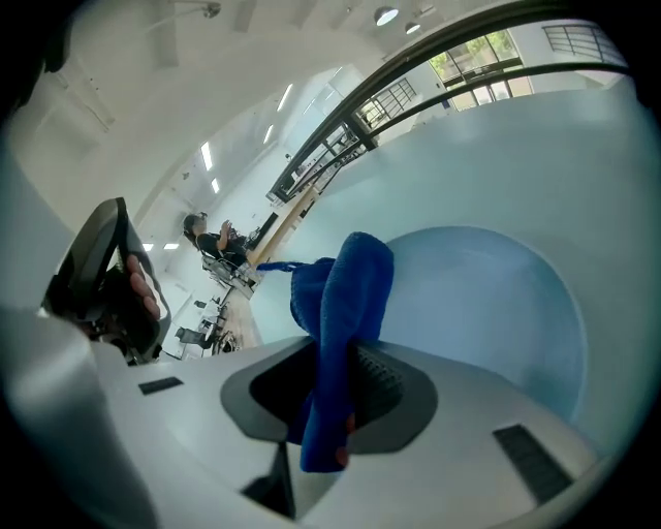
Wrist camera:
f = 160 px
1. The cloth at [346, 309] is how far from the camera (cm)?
9.9 cm
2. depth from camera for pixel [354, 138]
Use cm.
275.7 cm
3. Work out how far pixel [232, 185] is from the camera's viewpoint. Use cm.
460.9 cm
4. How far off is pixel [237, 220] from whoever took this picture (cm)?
487.4 cm
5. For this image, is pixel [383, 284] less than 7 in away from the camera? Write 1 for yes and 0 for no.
1
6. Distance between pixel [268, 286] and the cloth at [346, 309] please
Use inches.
17.6 in
